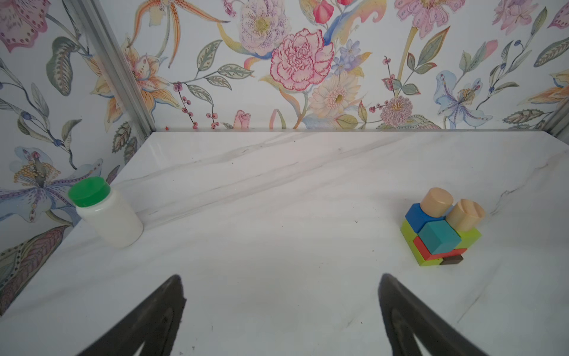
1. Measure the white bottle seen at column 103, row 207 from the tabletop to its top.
10.8 cm.
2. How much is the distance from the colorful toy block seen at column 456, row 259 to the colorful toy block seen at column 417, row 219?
7.6 cm.
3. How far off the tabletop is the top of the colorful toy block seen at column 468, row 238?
6.0 cm.
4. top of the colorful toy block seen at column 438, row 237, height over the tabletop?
6.0 cm.
